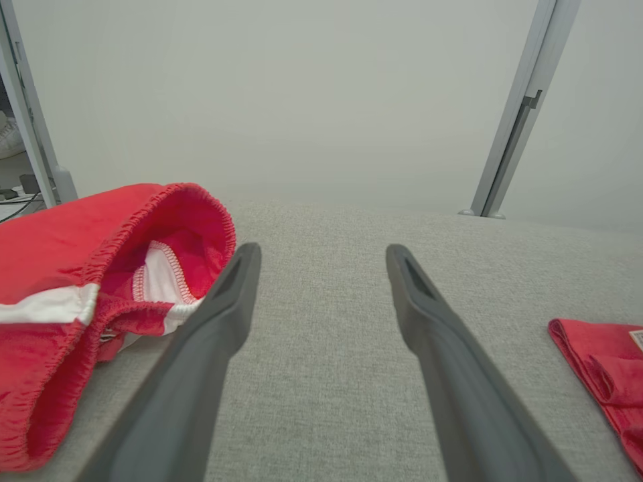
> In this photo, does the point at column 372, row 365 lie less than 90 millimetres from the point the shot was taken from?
No
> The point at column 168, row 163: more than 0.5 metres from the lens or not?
Yes
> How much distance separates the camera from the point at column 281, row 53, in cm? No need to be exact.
~61 centimetres
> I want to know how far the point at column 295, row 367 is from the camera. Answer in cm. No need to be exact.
~22 centimetres
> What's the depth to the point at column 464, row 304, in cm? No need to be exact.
~27 centimetres
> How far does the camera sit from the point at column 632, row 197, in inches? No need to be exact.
~26 inches
